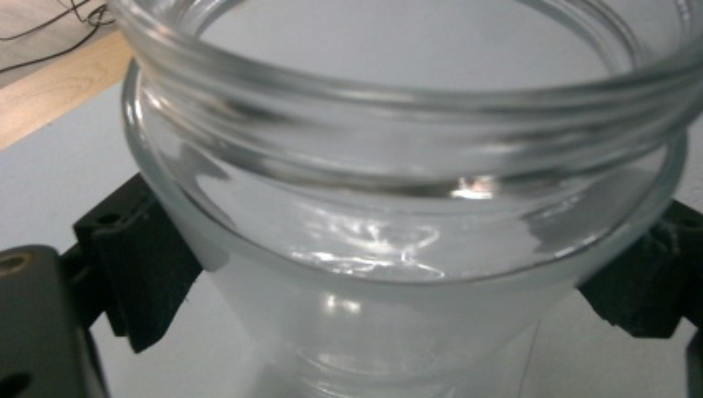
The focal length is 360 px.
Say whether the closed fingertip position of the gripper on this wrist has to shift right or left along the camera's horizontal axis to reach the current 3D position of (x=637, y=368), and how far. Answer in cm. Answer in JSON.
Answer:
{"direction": "right", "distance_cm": 11.2}

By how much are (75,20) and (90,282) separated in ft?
5.20

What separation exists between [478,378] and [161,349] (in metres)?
0.13

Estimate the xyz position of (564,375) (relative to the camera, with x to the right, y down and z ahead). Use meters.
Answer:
(0.086, 0.071, 0.144)

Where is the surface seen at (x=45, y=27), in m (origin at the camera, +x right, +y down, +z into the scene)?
(-1.021, -0.574, 1.193)

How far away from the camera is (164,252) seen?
0.07 metres

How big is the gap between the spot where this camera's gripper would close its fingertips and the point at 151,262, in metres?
0.06

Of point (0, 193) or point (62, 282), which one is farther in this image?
point (0, 193)

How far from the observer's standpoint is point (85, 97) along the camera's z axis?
25.6 centimetres

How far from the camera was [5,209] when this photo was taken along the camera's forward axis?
0.18 meters

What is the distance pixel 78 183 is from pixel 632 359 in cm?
28.0

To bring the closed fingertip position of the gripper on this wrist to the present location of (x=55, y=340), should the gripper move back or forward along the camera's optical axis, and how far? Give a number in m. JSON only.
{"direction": "back", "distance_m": 0.058}

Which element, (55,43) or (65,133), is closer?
(65,133)

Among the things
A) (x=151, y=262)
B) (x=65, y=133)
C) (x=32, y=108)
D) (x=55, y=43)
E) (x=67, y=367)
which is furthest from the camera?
(x=55, y=43)

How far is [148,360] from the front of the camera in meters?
0.14

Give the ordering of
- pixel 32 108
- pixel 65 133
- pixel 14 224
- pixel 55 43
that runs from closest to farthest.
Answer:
pixel 14 224 → pixel 65 133 → pixel 32 108 → pixel 55 43

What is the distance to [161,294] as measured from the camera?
74mm

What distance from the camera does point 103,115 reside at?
0.23 metres

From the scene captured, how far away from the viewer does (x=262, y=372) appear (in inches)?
5.59

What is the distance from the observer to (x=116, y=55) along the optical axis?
28.4cm

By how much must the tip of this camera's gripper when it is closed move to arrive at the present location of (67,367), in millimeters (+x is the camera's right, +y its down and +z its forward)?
(-42, 26, -61)

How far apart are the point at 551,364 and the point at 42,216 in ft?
0.82

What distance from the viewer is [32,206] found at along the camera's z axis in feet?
0.61

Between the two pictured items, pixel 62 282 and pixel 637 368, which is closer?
pixel 62 282

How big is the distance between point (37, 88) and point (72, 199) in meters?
0.14

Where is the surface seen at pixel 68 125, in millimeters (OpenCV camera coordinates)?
(-174, -46, 219)

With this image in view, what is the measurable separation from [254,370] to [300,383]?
0.091ft
